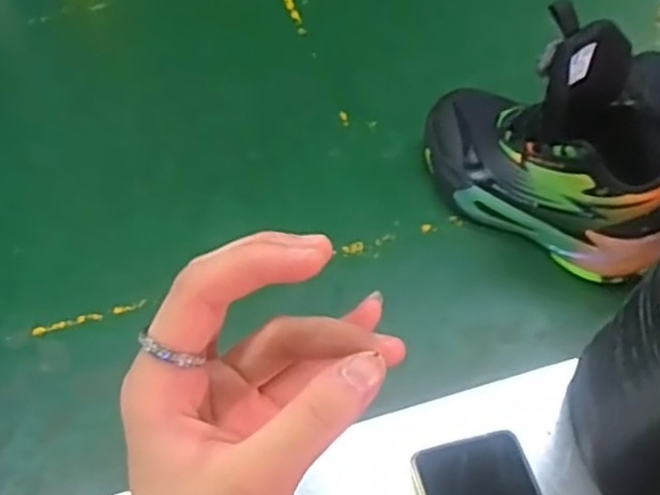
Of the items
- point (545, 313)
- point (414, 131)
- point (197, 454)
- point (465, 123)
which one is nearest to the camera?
point (197, 454)

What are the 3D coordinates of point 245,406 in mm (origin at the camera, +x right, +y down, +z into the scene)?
(-30, 56, 240)

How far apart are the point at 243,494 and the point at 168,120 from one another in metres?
0.579

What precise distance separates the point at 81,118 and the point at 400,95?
316 millimetres

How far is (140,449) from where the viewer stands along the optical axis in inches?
8.19

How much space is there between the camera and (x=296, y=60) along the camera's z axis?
0.800 m

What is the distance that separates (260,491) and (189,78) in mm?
633

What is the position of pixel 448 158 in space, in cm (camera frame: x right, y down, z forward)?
(10.3, -7.1, 64.9)

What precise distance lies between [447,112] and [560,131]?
0.430ft

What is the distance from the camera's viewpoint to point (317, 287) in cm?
58.7

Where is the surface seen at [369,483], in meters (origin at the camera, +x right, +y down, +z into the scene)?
(0.027, 0.162, 0.463)

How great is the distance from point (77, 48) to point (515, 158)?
49.2cm

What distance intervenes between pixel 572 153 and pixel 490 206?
0.092 metres

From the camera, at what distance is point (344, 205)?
66.3cm

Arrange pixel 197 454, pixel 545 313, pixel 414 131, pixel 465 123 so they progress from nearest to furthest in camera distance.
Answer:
pixel 197 454
pixel 545 313
pixel 465 123
pixel 414 131

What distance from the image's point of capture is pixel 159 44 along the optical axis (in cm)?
81.3

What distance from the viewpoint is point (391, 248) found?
626 millimetres

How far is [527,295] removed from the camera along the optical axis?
1.964ft

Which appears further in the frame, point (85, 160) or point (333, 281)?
point (85, 160)

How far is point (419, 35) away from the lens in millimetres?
834

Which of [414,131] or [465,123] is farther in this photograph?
[414,131]

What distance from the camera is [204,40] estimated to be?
82.1 cm

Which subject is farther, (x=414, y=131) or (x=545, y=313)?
(x=414, y=131)
